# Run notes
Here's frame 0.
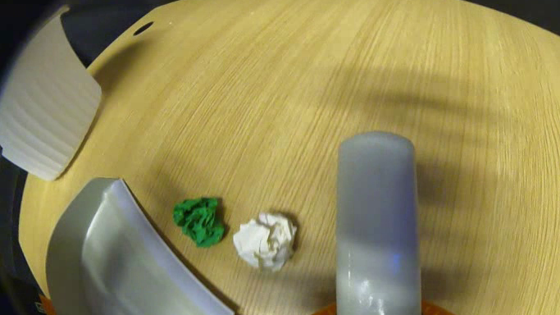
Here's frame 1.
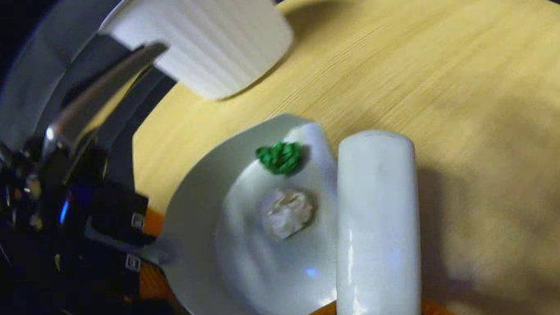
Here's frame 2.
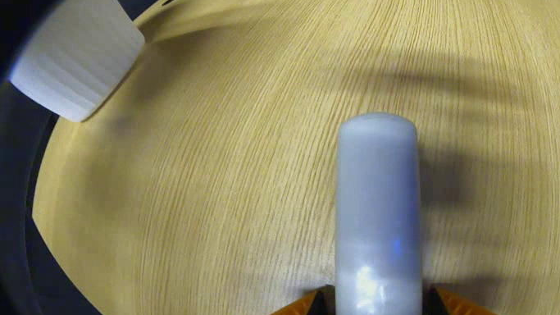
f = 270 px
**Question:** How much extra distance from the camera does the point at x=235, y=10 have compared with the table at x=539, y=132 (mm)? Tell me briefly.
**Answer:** The point at x=235, y=10 is farther by 144mm.

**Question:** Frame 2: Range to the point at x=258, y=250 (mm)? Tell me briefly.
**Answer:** Somewhere near 148mm.

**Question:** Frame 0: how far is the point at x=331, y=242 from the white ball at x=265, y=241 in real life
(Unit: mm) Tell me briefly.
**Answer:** It comes to 45mm.

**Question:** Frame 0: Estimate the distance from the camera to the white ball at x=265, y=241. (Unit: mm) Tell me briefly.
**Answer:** About 155mm.

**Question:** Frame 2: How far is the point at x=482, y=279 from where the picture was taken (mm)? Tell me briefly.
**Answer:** Roughly 94mm.

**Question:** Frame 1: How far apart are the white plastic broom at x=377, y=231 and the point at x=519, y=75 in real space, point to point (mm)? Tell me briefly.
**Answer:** 236mm

